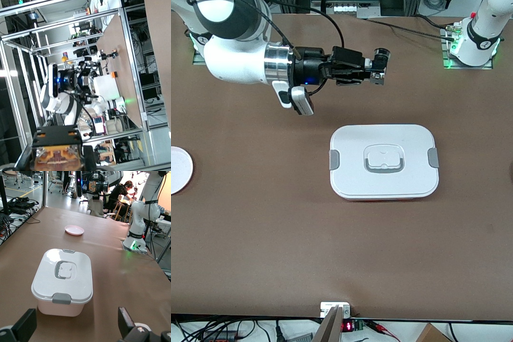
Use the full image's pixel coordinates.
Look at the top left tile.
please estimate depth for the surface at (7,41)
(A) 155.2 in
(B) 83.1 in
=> (B) 83.1 in
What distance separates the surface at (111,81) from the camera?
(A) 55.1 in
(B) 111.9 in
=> (B) 111.9 in
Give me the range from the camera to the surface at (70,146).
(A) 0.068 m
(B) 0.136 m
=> (B) 0.136 m
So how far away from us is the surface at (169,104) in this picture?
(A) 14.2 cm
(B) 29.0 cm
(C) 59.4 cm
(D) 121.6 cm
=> (D) 121.6 cm
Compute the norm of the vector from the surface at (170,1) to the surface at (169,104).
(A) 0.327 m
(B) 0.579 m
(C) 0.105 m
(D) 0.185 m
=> (B) 0.579 m
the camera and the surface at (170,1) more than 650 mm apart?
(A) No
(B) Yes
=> (B) Yes
